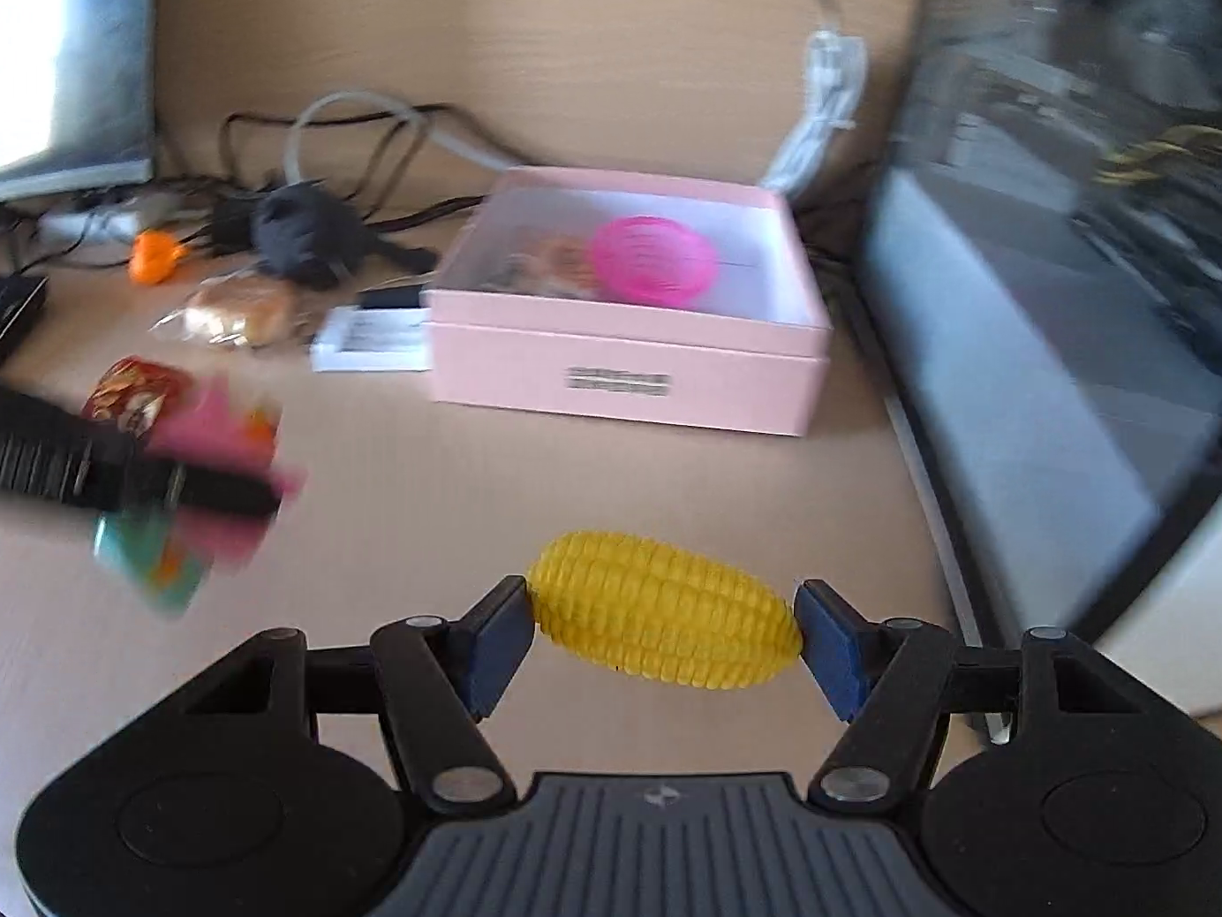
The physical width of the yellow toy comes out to 25 mm.
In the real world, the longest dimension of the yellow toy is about 53 mm.
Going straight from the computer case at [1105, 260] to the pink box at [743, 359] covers 170 mm.
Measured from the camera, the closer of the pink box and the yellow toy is the yellow toy.
